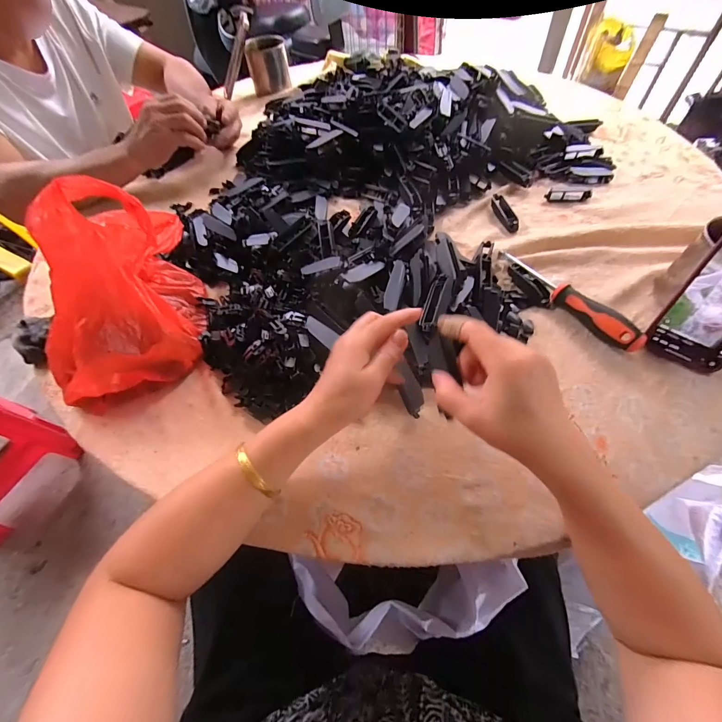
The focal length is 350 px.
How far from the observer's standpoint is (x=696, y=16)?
1208 millimetres

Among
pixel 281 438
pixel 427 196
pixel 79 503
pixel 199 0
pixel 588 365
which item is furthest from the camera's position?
pixel 199 0

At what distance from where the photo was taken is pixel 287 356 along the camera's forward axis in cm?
38.2

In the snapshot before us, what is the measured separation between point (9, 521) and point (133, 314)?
1.12 meters

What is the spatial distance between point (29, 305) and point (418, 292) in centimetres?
54.3

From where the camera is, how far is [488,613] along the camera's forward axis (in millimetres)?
429

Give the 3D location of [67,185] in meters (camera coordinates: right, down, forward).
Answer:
(-0.271, -0.162, 0.319)

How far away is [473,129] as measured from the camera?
1.807 feet

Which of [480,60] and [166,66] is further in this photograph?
[480,60]

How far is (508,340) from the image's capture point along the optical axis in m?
0.25

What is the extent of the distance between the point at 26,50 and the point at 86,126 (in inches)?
5.24

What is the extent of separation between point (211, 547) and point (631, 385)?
1.443ft

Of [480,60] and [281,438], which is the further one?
[480,60]

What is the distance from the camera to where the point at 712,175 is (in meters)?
0.54

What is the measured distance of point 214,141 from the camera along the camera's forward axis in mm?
618

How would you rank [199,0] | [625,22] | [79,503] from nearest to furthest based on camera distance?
[79,503], [625,22], [199,0]

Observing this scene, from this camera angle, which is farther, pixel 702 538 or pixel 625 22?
pixel 625 22

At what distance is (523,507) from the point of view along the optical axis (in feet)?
1.03

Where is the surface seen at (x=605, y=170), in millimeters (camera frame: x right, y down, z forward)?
(386, -301, 547)

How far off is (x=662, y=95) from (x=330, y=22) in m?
1.34

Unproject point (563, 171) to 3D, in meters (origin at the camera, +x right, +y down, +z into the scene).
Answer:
(0.325, -0.304, 0.554)

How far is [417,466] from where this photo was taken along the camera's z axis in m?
0.34

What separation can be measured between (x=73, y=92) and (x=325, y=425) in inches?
37.73
